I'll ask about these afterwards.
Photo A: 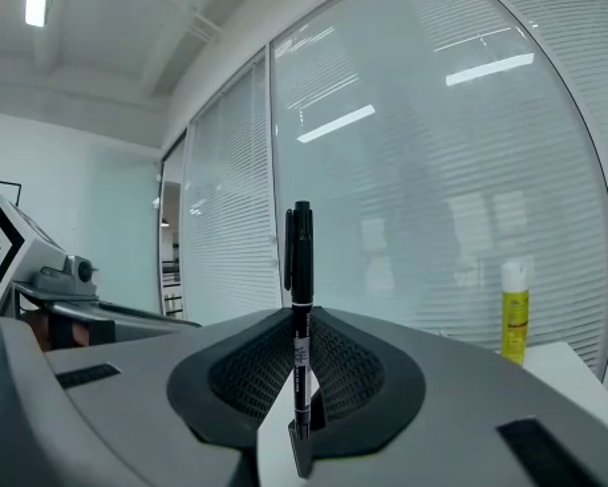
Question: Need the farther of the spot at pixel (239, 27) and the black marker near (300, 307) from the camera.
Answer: spot at pixel (239, 27)

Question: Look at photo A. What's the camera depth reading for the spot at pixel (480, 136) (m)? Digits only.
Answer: 0.366

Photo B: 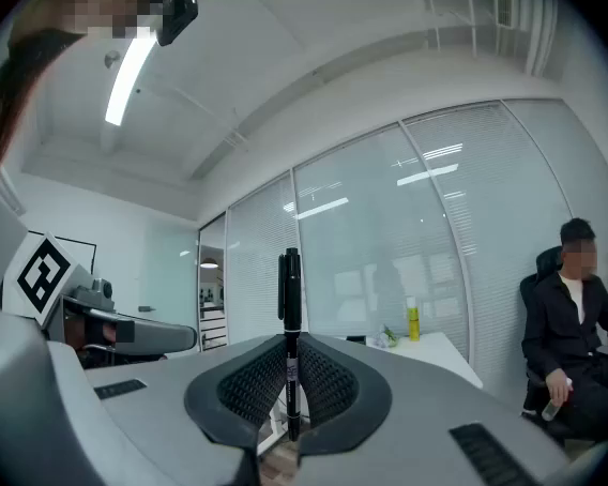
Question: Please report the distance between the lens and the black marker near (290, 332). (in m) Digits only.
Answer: 0.096

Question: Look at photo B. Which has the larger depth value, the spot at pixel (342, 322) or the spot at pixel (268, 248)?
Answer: spot at pixel (268, 248)

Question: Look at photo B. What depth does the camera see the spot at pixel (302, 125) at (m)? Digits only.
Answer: 1.664

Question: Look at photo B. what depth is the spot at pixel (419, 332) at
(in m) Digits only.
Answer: 0.768

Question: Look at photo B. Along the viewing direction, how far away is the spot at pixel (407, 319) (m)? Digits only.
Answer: 0.836

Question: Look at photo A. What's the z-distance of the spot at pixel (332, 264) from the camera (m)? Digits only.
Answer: 0.673

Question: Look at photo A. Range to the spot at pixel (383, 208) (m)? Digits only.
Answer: 0.556

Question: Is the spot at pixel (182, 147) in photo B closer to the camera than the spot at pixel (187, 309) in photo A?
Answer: no

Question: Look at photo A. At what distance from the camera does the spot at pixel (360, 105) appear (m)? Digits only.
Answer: 0.568

